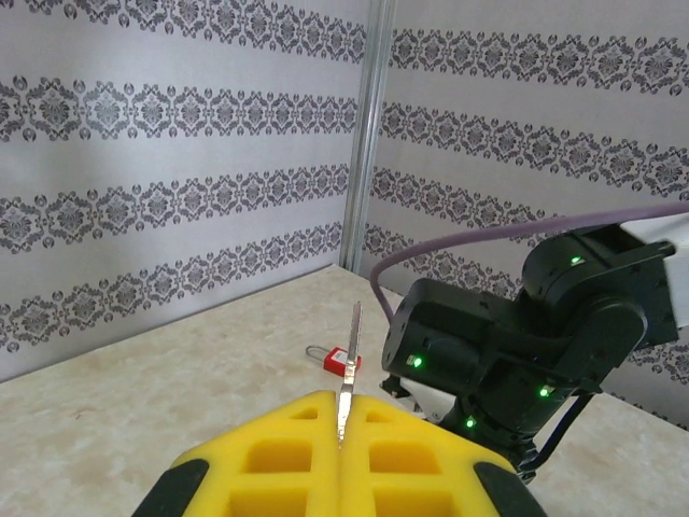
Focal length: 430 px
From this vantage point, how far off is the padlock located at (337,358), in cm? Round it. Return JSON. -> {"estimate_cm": 64}
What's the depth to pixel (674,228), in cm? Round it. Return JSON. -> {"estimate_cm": 24}
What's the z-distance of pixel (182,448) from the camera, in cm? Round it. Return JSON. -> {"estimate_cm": 48}
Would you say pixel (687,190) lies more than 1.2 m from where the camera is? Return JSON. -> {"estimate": false}
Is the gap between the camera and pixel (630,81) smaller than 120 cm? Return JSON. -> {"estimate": true}
